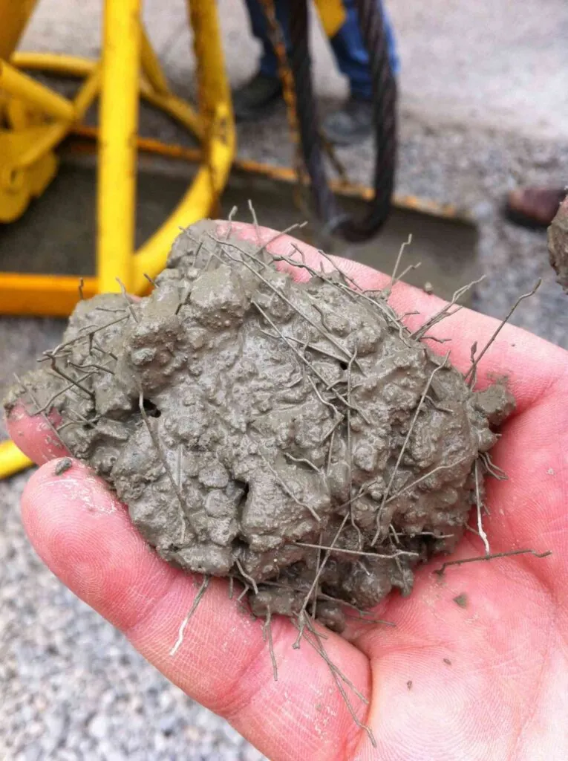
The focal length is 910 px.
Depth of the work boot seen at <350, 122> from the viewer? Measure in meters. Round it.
The work boot seen at <350, 122> has a depth from the camera of 2.1 metres.
